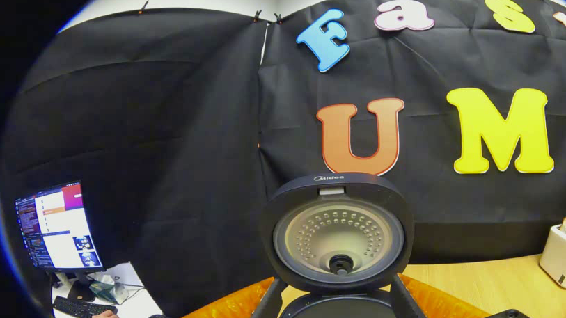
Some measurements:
For this image, determine the depth of the surface at <262, 123>. I need it in cm. -> 94.2
Can you tell how far the surface at <415, 33> is from the camera, in cm? -> 53.8
Out of the surface at <449, 130> and the surface at <202, 294>, which one is the farther away? -> surface at <202, 294>
Is the surface at <183, 113> nearer the camera than the surface at <505, 76>, or is it the reverse? -> surface at <505, 76>
